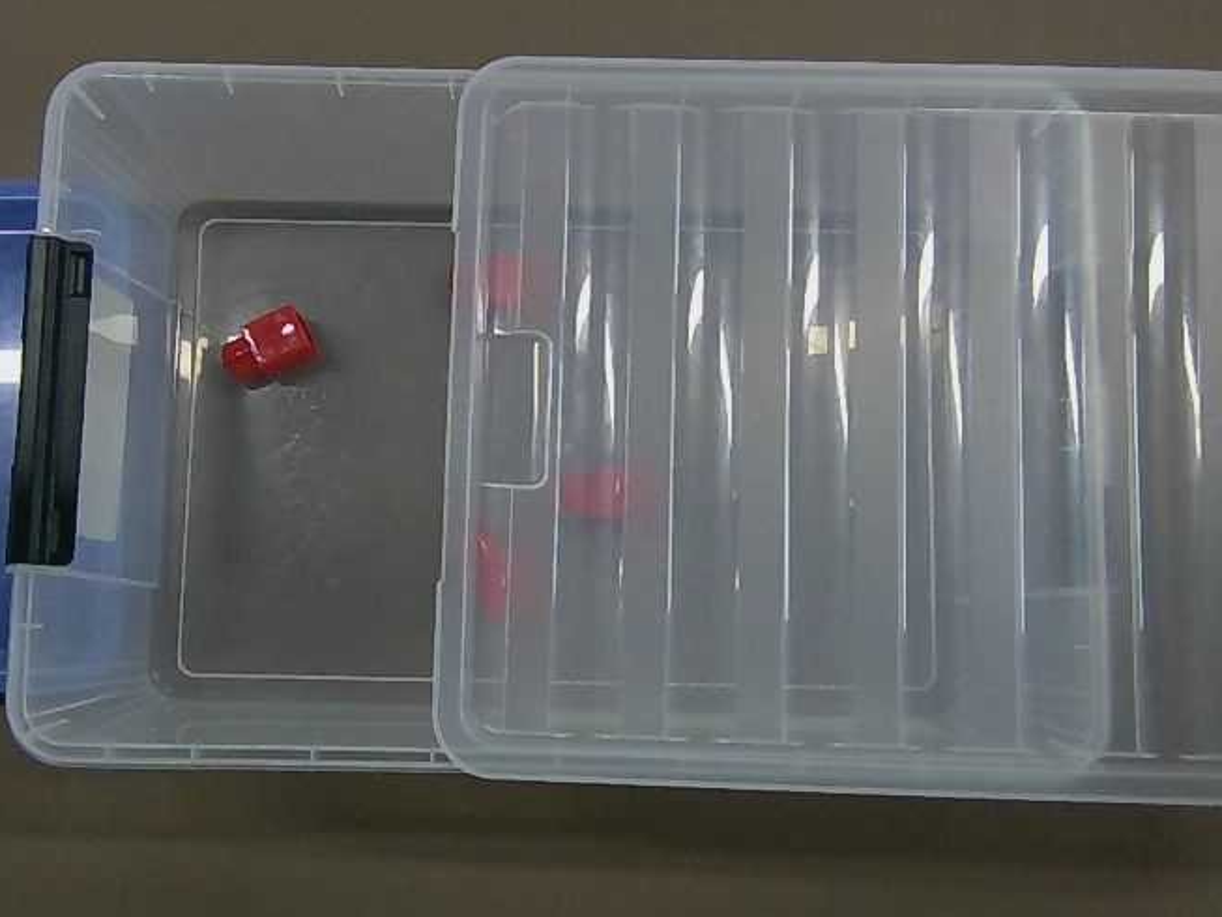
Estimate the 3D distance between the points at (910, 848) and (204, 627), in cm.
48.3
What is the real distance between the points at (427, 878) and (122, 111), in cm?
55.2
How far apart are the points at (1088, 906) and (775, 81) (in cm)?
55.3
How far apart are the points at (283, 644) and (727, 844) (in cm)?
31.8
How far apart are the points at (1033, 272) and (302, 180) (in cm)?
47.8
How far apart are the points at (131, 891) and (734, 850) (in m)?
0.390
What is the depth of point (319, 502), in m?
0.852
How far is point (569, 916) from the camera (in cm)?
82.0
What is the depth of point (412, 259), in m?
0.876
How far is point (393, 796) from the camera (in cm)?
83.5
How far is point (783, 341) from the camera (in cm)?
68.7
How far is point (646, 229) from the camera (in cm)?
69.4
